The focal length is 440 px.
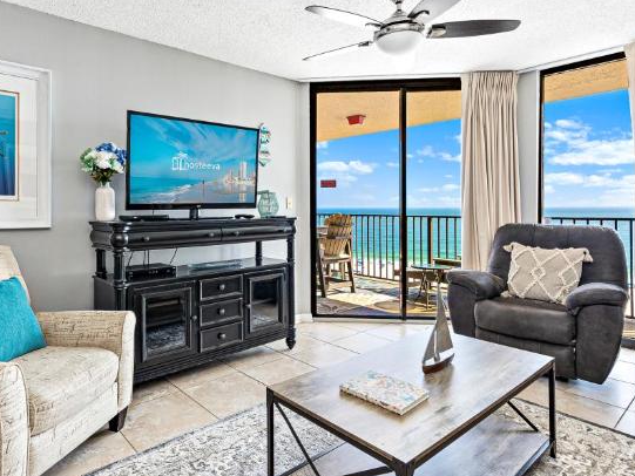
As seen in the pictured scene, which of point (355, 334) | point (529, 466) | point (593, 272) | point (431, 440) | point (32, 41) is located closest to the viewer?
point (431, 440)

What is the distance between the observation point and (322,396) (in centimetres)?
167

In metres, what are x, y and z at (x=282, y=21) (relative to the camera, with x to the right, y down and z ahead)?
(-0.25, -1.46, 2.85)

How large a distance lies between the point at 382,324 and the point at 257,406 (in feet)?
6.77

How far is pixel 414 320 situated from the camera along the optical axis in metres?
4.47

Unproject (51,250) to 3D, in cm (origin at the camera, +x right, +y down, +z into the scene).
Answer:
(-175, 7, 275)

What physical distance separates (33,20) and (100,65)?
45 centimetres

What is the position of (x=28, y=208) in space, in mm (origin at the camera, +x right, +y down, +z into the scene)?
(-1828, -194, 2643)

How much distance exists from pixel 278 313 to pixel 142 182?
1.45 metres

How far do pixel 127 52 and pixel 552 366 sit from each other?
3.24 metres

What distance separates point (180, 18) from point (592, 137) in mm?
4620

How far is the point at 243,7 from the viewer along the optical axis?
2.65 meters

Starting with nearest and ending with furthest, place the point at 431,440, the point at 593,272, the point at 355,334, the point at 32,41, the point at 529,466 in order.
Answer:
the point at 431,440 → the point at 529,466 → the point at 32,41 → the point at 593,272 → the point at 355,334

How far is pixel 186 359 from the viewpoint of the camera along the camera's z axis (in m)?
2.89

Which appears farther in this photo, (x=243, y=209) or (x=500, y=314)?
(x=243, y=209)

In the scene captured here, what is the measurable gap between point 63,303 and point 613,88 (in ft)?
17.8

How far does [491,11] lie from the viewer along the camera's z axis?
2.80 metres

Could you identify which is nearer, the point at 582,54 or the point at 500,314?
the point at 500,314

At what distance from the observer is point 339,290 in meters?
5.71

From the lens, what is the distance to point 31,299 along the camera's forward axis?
266 centimetres

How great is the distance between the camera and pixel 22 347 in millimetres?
2048

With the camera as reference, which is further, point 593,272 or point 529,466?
point 593,272

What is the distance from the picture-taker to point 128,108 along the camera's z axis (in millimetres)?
3056
